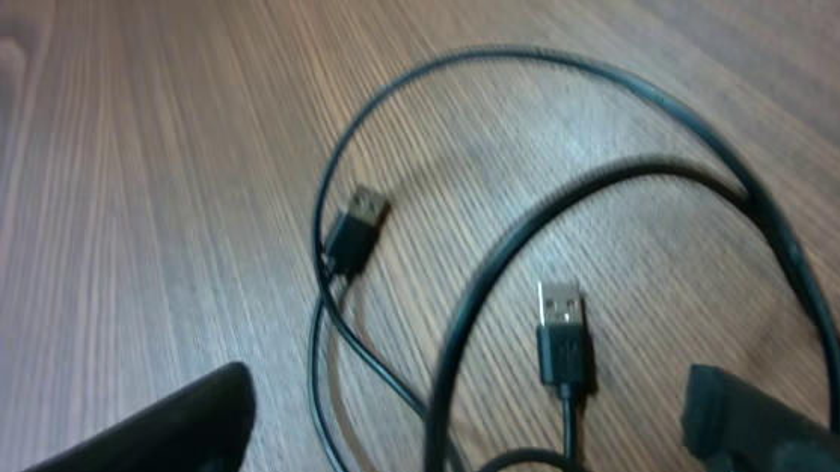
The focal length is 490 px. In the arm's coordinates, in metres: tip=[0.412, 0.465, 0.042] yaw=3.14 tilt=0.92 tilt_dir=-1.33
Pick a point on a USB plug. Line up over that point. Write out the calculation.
USB plug: pixel (561, 335)
Going straight down, the gripper lands at: (532, 409)
Error right in the image: about 0.010 m
Error up in the image: about 0.019 m
Image right, in the arm's axes = (cos(yaw), sin(yaw)) = (cos(3.14), sin(3.14)) = (-1.000, 0.002)
Image up, in the arm's axes = (-sin(yaw), cos(yaw)) = (-0.002, -1.000)
Move = error right * image right + error up * image up = 0.010 * (-1.000, 0.002) + 0.019 * (-0.002, -1.000) = (-0.010, -0.019) m
New position = tip + move = (0.412, 0.465) + (-0.010, -0.019) = (0.402, 0.446) m
Distance to move = sqrt((-0.010)^2 + (-0.019)^2) = 0.021 m
Already lined up (within 0.02 m)? 0.021 >= 0.02, so no
